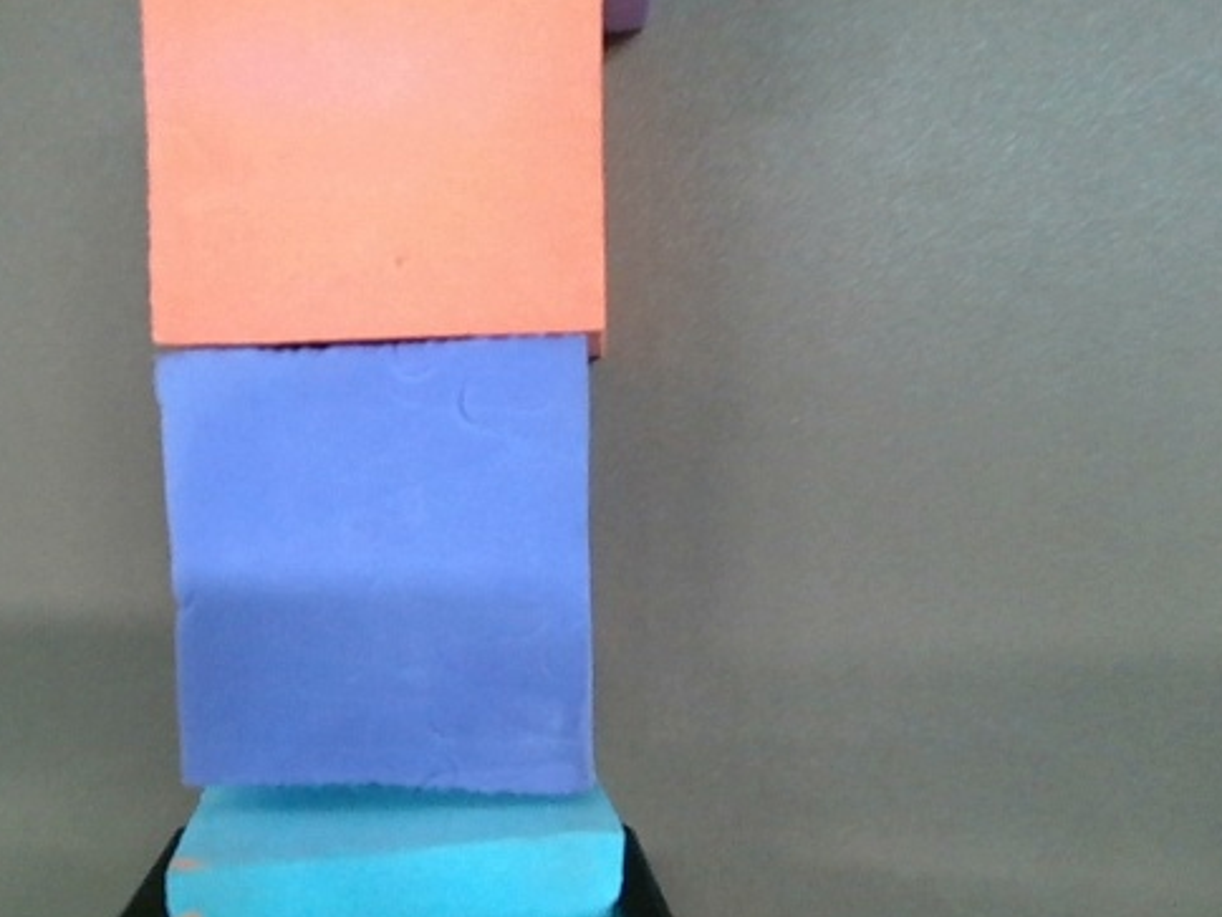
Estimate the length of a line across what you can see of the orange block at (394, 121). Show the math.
True size ≈ 6.0 cm
Endpoints: (150, 121), (599, 121)
Apparent size = 599 - 150 = 449 px
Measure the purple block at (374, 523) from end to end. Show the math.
True size ≈ 5.9 cm
Endpoints: (372, 347), (377, 781)
Apparent size = √((377 - 372)² + (781 - 347)²) = 434 px
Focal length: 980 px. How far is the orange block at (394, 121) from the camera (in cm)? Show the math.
Depth = focal length · true size / apparent size = 980 · 6.0 / 449 = 13.1 cm
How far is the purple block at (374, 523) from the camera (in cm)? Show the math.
Depth = focal length · true size / apparent size = 980 · 5.9 / 434 = 13.3 cm
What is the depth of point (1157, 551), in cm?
17.3
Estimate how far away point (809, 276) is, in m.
0.18
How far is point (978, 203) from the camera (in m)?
0.17
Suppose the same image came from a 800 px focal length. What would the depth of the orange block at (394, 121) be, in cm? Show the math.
Depth = focal length · true size / apparent size = 800 · 6.0 / 449 = 10.7 cm
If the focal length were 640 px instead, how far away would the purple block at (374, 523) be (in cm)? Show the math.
Depth = focal length · true size / apparent size = 640 · 5.9 / 434 = 8.7 cm
